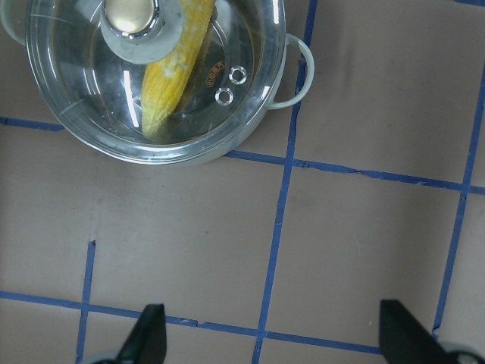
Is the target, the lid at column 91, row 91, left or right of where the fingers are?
Left

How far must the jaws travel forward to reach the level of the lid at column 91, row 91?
244 mm

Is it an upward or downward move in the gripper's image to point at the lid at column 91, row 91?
Up

